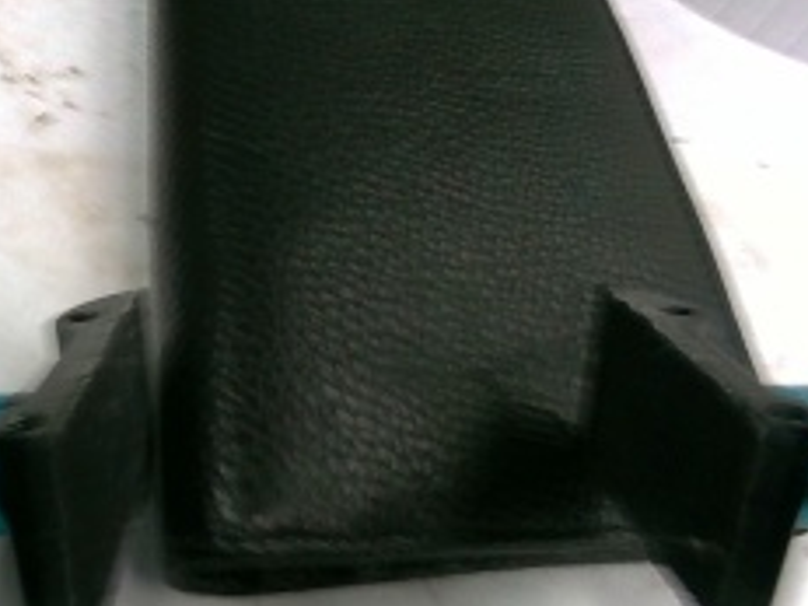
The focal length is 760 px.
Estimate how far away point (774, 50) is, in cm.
19.4
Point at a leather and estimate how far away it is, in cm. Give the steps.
Pixel: (421, 176)
Endpoints: (155, 280), (718, 280)
Span in the image = 718 − 155 = 563 px
Real span ≈ 8.5 cm
Distance from the camera = focal length × real span ÷ span in the image = 760 × 8.5 ÷ 563 = 11.5 cm
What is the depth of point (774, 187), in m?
0.166
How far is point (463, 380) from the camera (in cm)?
9.5
